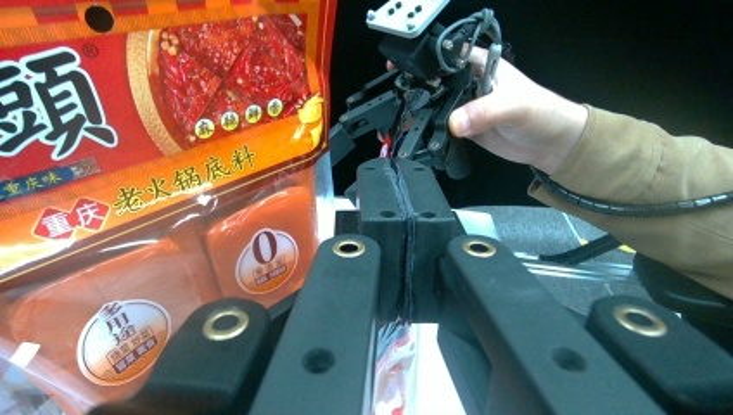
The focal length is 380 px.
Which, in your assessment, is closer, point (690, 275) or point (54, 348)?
point (54, 348)

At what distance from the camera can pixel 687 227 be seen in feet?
1.043

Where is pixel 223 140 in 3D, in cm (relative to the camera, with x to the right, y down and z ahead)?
(-6.3, -3.0, 16.6)

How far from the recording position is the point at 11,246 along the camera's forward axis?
0.124 metres

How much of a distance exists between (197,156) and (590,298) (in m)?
1.386

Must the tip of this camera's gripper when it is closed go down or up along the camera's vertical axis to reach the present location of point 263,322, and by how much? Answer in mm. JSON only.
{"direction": "down", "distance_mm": 23}

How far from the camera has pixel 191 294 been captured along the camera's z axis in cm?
17.0

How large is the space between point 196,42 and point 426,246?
0.395ft

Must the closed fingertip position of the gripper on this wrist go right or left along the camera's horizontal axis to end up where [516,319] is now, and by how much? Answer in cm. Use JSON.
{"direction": "right", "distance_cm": 1.8}

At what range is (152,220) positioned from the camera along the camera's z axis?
152 mm

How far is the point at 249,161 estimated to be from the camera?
17.6 centimetres

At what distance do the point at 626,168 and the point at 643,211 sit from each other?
4.3 cm

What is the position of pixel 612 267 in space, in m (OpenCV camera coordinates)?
(0.879, 0.211, 1.330)

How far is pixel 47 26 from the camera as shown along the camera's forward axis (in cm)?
11.1

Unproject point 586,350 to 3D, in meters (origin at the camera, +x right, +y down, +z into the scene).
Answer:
(0.030, 0.019, 0.051)

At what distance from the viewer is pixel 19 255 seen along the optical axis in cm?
12.6

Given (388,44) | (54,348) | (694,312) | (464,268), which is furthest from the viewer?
(694,312)

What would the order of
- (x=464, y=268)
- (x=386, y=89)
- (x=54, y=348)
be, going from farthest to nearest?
(x=386, y=89) → (x=54, y=348) → (x=464, y=268)

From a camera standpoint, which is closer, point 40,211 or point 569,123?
point 40,211

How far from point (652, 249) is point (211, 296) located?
375mm

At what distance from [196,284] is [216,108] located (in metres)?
0.079

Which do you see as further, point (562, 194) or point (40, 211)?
point (562, 194)

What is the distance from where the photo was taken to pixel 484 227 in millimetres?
413

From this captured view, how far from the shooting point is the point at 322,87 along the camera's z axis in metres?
0.193

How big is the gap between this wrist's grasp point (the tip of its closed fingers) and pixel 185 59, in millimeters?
97

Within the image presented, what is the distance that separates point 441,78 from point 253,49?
0.523 ft

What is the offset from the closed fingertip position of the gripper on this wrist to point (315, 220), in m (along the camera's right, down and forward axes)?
(-0.033, 0.012, 0.102)
